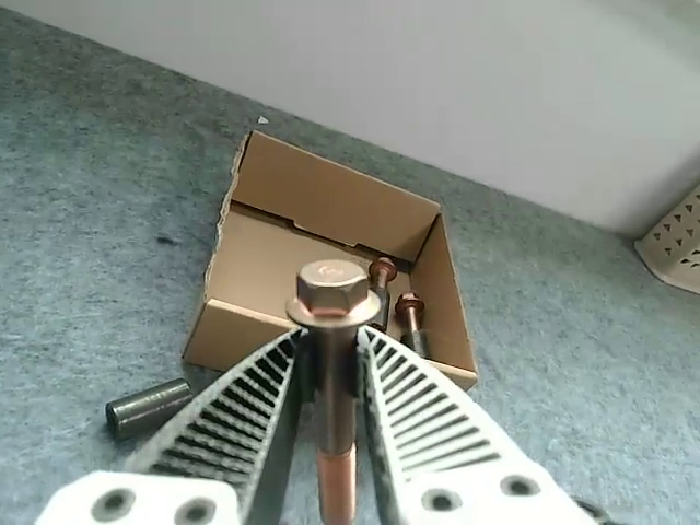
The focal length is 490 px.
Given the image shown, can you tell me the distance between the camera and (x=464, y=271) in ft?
1.393

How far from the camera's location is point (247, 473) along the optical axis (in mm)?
84

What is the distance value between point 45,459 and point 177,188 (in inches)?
7.53

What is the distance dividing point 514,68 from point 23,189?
16.24 inches

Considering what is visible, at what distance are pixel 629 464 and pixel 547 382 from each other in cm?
7.7

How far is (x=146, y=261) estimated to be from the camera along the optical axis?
0.289 meters

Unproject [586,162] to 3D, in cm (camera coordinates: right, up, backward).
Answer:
(26.4, 11.1, -55.3)

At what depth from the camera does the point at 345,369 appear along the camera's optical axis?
0.388 feet

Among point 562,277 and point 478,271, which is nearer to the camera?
point 478,271

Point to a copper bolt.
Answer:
(330, 362)

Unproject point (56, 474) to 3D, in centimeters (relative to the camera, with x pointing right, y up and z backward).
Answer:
(-11.9, -8.6, -20.0)

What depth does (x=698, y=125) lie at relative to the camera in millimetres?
530

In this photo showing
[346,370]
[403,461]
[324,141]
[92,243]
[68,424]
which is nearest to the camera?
[403,461]

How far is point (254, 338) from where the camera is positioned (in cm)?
24.0

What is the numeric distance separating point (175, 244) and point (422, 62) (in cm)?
28.6

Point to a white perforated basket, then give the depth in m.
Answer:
(678, 234), 0.589 m

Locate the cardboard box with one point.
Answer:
[287, 189]

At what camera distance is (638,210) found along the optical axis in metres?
0.614

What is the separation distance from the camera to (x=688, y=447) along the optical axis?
39.7 centimetres

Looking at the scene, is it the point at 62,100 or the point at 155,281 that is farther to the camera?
the point at 62,100
